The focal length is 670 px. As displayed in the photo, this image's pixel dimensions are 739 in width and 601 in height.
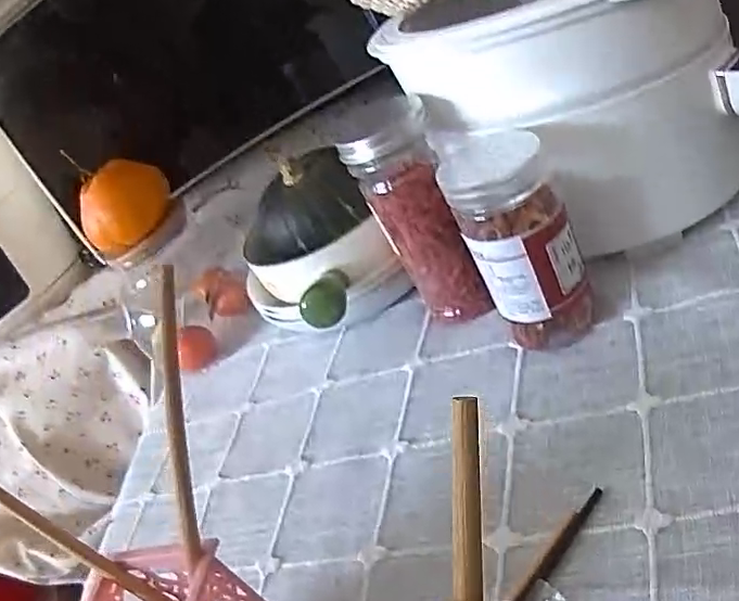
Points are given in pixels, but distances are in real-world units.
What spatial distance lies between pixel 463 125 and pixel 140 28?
33.9 centimetres

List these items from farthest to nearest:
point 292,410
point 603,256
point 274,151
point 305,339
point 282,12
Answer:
point 274,151
point 282,12
point 305,339
point 292,410
point 603,256

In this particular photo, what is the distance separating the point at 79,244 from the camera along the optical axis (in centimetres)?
72.3

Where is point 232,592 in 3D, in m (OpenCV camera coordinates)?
(-0.060, 0.117, 0.254)

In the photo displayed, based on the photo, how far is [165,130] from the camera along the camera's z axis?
59.7 cm

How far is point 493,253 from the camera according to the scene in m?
0.35

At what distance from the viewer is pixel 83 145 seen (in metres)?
0.58

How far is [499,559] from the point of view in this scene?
0.956 feet

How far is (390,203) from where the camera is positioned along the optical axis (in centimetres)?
40.2

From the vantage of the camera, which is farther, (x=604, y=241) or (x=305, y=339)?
(x=305, y=339)

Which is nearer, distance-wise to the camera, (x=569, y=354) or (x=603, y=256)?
(x=569, y=354)

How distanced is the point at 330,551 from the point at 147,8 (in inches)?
18.94

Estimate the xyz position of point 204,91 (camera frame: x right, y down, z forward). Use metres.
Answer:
(-0.155, -0.198, 0.591)

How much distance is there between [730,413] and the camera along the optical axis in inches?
11.24

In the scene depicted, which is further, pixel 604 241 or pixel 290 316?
pixel 290 316

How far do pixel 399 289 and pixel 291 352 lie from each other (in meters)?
0.10

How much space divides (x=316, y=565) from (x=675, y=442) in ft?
0.66

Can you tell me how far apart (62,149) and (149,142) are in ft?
0.28

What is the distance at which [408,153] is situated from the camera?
385 mm

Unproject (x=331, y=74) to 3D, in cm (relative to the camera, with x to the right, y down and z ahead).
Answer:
(-4.1, -21.6, 61.2)

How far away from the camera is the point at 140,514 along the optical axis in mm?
466

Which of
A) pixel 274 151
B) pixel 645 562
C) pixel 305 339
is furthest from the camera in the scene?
pixel 274 151

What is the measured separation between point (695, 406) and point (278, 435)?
0.27 m
